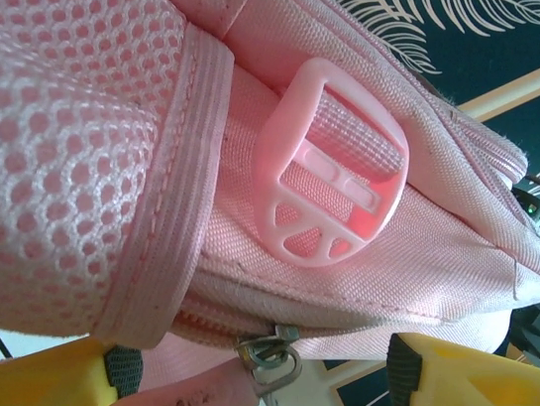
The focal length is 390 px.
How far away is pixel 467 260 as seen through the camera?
12.3 cm

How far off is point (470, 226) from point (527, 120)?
2.244 ft

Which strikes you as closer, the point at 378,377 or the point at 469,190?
the point at 469,190

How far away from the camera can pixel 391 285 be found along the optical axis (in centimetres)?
10.7

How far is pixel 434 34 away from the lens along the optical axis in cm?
64.1

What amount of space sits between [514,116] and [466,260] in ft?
2.222

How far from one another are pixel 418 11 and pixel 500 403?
0.685 meters

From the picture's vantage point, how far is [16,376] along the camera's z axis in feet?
0.221

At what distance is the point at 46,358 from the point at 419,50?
2.287 ft

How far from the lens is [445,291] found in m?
0.119

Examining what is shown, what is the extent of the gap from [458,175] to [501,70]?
0.667m

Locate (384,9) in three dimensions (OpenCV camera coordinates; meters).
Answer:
(0.183, -0.308, 0.629)

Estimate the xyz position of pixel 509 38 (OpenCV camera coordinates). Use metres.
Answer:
(0.393, -0.269, 0.652)

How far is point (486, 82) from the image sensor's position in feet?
2.170

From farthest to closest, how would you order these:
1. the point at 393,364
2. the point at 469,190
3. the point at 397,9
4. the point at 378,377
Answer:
the point at 378,377, the point at 397,9, the point at 469,190, the point at 393,364

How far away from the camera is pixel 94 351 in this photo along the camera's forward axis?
7.6cm

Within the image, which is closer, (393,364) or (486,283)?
(393,364)

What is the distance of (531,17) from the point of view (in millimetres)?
649

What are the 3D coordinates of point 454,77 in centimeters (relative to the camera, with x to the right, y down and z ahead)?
(30.5, -20.6, 65.6)

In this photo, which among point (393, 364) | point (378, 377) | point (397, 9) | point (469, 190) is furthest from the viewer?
point (378, 377)

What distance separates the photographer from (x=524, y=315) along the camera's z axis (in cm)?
38.7

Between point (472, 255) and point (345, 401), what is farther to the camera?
point (345, 401)
